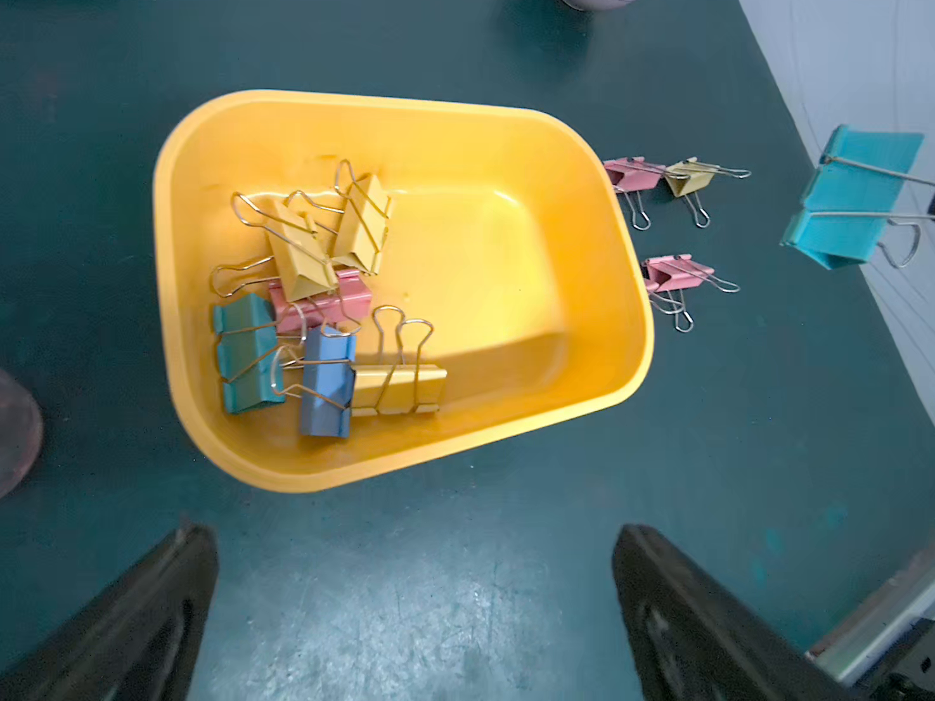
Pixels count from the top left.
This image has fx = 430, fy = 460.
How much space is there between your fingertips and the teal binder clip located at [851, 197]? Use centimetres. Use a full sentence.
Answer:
Measured at the fingertips, my distance to the teal binder clip located at [851, 197] is 21.0 centimetres.
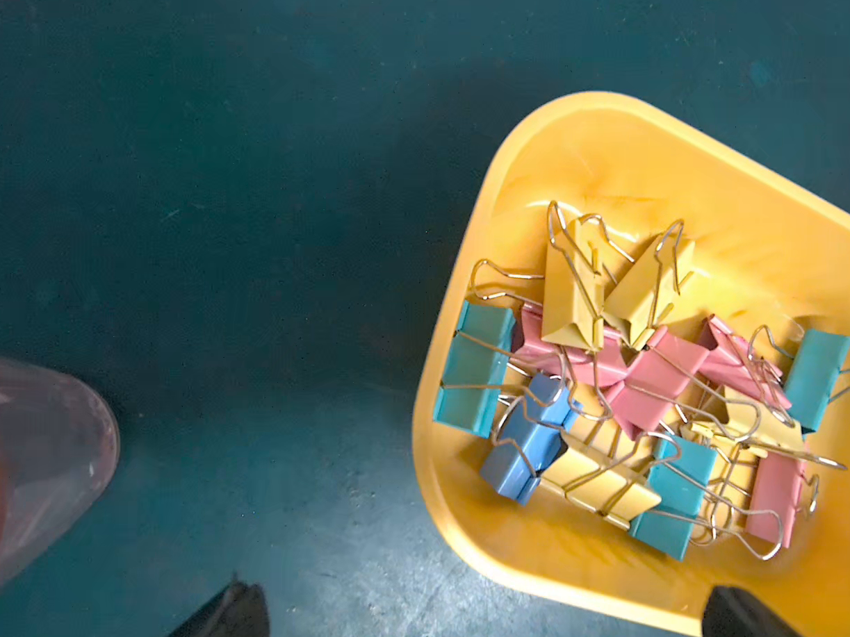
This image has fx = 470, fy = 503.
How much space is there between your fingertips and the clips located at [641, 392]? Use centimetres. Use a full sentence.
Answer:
Measured at the fingertips, my distance to the clips located at [641, 392] is 14.6 centimetres.
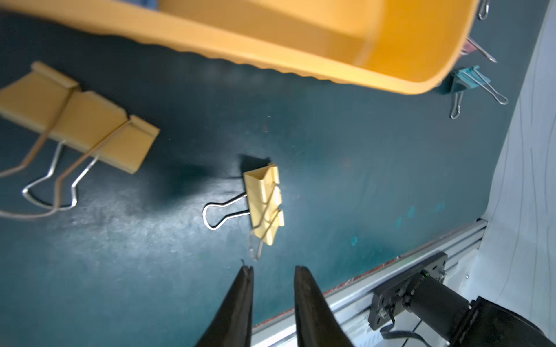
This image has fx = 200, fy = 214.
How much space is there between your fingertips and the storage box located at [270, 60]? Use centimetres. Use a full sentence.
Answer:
Measured at the fingertips, my distance to the storage box located at [270, 60] is 9.0 centimetres.
